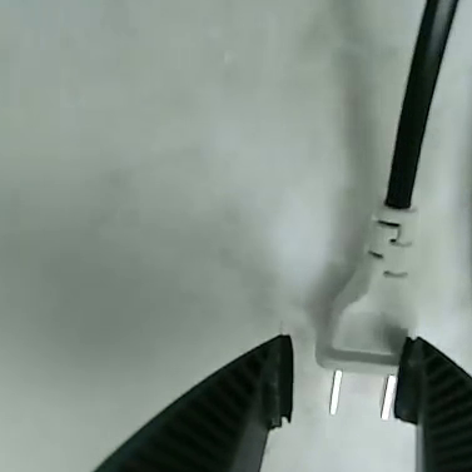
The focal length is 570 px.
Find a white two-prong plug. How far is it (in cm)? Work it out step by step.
Pixel: (372, 318)
Edges: (334, 301), (414, 323)
Size in the image = sqrt((414 - 334)^2 + (323 - 301)^2) = 83 px
Physical size: about 1.9 cm
Distance from the camera = focal length * physical size / size in the image = 570 * 1.9 / 83 = 13.0 cm
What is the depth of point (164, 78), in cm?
11.7
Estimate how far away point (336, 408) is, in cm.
15.1
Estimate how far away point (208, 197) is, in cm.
12.9
